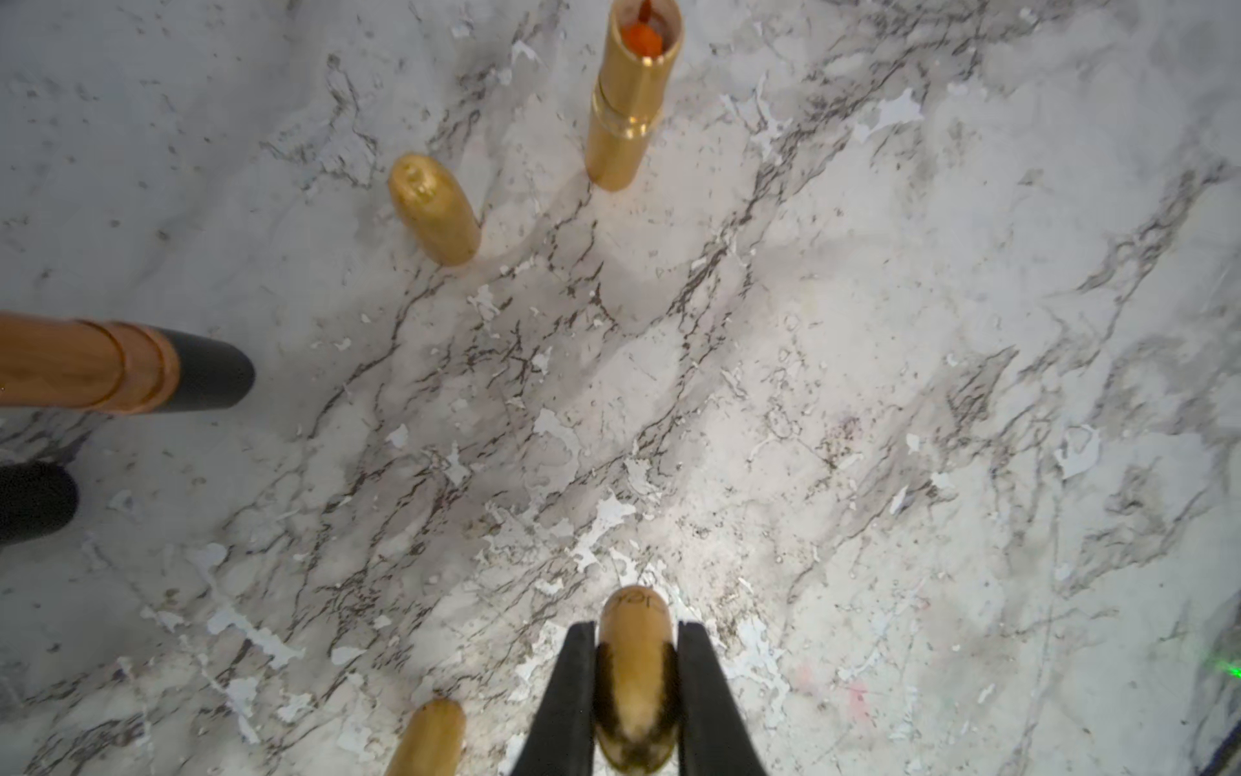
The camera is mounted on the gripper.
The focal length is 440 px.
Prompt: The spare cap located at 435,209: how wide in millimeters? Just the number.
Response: 17

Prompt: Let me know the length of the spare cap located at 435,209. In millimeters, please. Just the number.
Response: 36

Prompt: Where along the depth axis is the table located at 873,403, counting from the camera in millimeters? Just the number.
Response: 168

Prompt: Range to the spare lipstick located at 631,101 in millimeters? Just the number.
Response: 105

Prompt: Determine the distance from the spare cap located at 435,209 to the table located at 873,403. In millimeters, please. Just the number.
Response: 162

